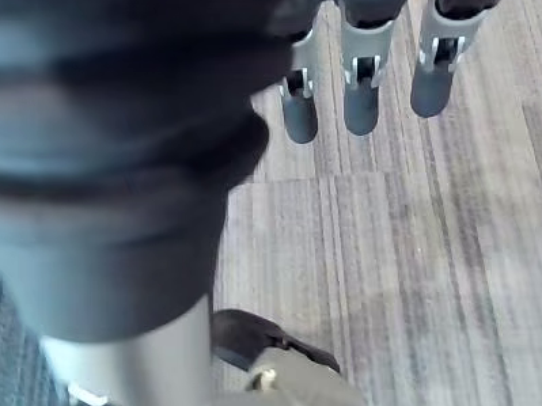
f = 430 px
Say whether point (179,342) sits closer to the lens than point (14,109) does. Answer yes or no. Answer: No
Say whether point (107,393) sits closer to the lens than point (288,181) does. Answer yes or no. Answer: Yes
Need depth of point (52,192) from the camera. Answer: About 6.4 cm
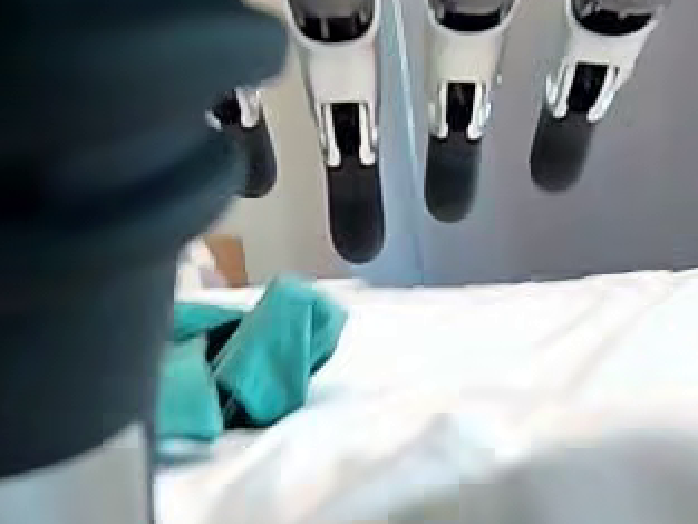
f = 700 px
Say whether point (569,39) sits closer to the lens than point (233,16) does. Answer yes or no. Answer: No
Say whether point (179,79) sits closer to the lens than point (362,159) does. Answer yes or no. Answer: Yes
Need depth of point (257,23) from the camera. Answer: About 7.5 cm
